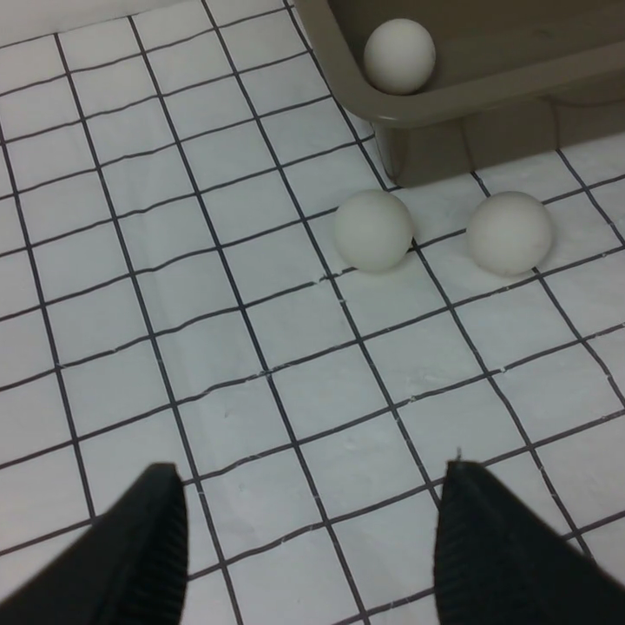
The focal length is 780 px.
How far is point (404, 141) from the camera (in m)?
0.375
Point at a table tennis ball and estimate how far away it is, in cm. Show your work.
Position in the image: (400, 55)
Endpoints: (364, 56), (435, 56)
Span in pixels = 435 - 364 = 71 px
Physical span ≈ 4.0 cm
Depth = focal length * physical span / span in pixels = 780 * 4.0 / 71 = 43.9 cm
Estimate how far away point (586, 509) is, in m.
0.336
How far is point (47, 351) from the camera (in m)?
0.391
